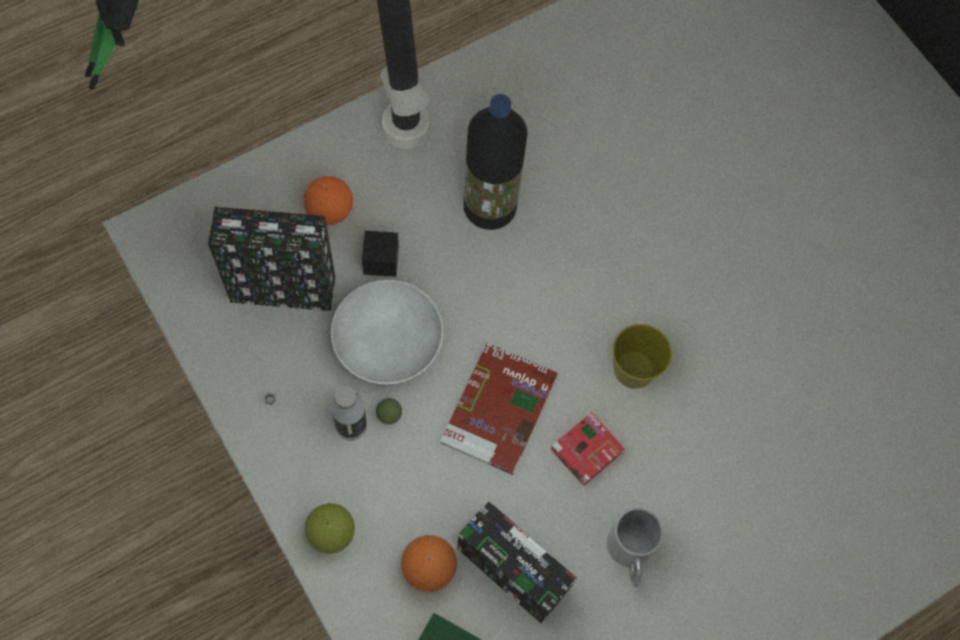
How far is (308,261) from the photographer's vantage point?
5.729 feet

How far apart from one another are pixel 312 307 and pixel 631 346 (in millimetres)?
500

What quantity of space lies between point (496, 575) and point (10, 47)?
6.094 feet

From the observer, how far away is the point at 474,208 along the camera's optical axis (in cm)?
193.1

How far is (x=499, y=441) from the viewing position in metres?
1.836

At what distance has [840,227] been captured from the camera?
2007 mm

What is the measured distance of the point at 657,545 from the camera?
1711mm

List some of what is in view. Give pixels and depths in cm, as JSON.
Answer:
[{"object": "bowl", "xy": [387, 332], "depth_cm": 190.2}, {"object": "box", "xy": [587, 449], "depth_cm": 182.0}]

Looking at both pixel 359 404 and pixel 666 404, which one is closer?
pixel 359 404

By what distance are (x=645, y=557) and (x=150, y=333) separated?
4.259 ft

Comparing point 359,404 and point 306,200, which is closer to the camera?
point 359,404

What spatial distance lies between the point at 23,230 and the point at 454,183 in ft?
3.771

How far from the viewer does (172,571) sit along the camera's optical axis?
239.3 centimetres

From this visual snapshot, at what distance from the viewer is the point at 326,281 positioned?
182.3 cm

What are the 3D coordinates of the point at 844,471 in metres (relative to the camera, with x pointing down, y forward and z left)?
(0.229, 1.851, -0.552)

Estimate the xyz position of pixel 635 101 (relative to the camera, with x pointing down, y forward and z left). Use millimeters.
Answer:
(-372, 2083, -265)

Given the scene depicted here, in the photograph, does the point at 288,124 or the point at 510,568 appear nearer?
the point at 510,568

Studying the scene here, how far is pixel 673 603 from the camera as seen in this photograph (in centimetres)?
176.6
